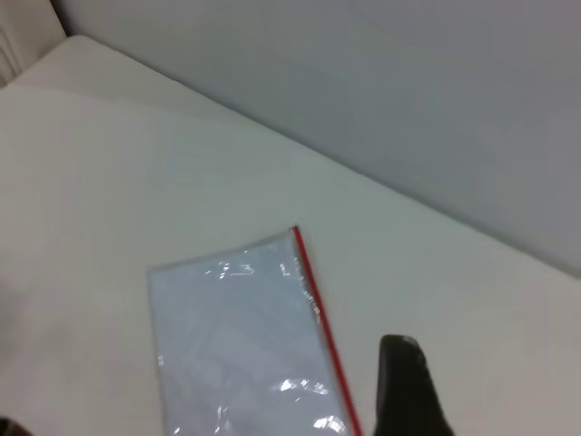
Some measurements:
The bag at (241, 344) and the red zipper at (324, 321) sit about 0.119 metres from each other.
The point at (340, 284) and the point at (39, 117) sit about 0.610 metres from each other.
The point at (188, 126) and the point at (34, 58) sit about 0.367 metres from each other.
The point at (132, 96) and the point at (455, 411) sit about 0.740 metres from each other.
